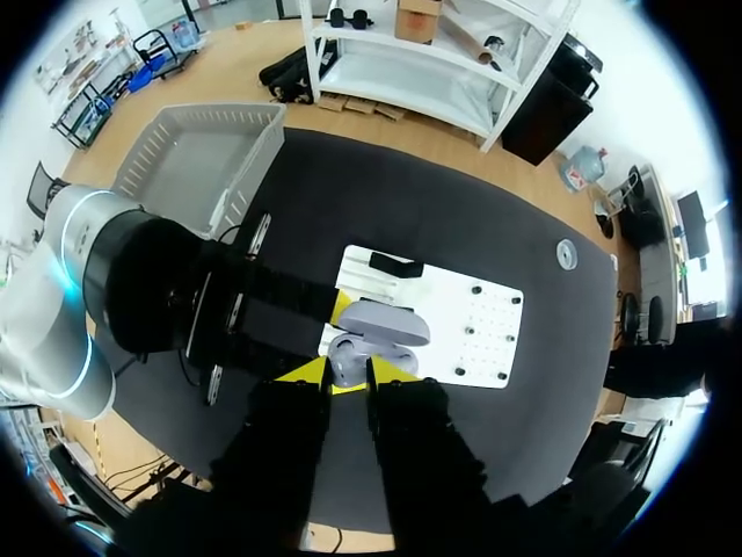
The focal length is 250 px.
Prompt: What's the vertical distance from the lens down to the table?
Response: 33.1 cm

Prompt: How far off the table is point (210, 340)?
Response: 19.8 cm

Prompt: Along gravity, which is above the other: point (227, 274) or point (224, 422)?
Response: Point (227, 274)

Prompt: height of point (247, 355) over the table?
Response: 19.0 cm

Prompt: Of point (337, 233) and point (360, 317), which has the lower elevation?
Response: Point (337, 233)

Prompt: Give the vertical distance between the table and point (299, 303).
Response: 18.9 cm

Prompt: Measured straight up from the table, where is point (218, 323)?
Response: 19.7 cm

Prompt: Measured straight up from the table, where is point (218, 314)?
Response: 19.7 cm

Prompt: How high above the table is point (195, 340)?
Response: 20.1 cm

